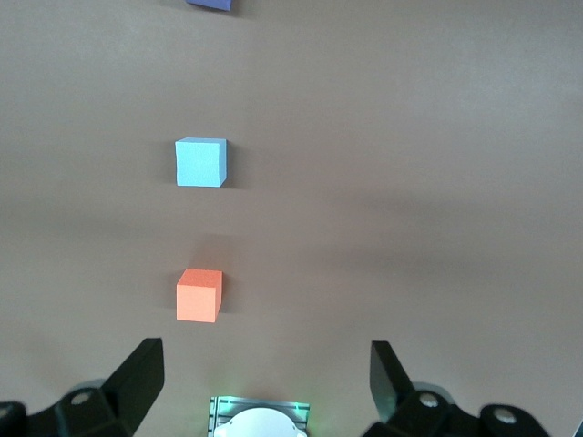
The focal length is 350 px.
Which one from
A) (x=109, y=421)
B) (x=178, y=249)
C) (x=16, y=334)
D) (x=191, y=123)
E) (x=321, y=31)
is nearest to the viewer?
(x=109, y=421)

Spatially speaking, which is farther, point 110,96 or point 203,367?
point 203,367

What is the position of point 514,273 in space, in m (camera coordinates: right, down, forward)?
(0.385, 0.094, 0.611)

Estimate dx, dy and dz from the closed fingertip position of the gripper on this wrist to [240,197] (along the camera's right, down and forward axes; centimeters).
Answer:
(-7.3, -9.6, 38.9)

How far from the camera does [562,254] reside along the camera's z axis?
602 mm

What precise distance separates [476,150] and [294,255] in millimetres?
330

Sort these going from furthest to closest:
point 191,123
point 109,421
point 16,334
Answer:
point 16,334 → point 191,123 → point 109,421

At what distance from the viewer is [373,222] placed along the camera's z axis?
573 millimetres

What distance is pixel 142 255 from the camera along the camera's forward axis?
22.79 inches

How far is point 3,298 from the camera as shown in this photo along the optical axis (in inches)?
23.39

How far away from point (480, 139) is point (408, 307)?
0.996 feet

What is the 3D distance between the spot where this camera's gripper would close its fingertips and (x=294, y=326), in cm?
48.5

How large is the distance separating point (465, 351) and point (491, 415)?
0.654 meters

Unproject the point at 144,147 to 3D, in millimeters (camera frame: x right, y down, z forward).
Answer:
(-223, -109, 524)

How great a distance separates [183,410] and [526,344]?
669 mm

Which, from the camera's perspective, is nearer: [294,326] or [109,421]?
[109,421]

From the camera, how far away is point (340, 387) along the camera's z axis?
678 mm

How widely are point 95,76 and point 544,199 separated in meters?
0.713

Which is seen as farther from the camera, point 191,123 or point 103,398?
point 191,123

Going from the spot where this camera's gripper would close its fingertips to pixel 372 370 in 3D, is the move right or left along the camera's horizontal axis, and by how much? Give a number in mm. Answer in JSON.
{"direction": "right", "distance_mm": 43}

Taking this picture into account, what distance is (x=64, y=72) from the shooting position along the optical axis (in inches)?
19.19

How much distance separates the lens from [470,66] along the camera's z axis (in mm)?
502

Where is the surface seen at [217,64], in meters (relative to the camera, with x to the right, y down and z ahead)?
(-0.107, -0.218, 0.491)

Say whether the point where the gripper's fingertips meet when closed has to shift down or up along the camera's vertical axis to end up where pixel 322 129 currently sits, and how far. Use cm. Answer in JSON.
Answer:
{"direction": "up", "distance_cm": 19.4}

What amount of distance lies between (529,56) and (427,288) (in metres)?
0.386

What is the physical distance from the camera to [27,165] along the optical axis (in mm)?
526

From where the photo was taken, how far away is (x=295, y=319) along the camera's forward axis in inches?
24.64
